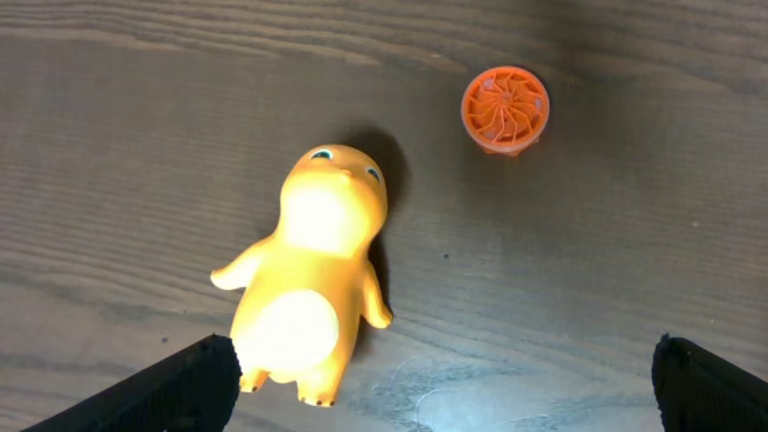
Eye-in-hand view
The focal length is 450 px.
Input: How far is it from the fingertips to the yellow duck-like toy?
Output: 151 mm
